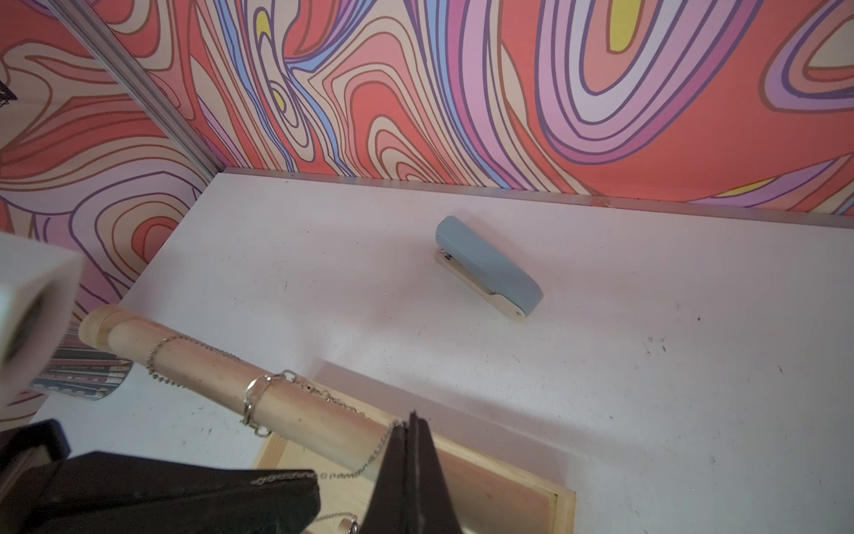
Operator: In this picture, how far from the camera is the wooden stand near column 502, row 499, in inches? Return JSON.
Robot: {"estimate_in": 3.8}
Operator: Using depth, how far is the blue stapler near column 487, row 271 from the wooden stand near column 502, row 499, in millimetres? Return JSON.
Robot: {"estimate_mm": 278}
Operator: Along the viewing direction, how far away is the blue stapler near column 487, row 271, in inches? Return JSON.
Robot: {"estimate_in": 14.2}
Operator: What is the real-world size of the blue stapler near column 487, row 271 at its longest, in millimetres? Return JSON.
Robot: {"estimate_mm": 147}
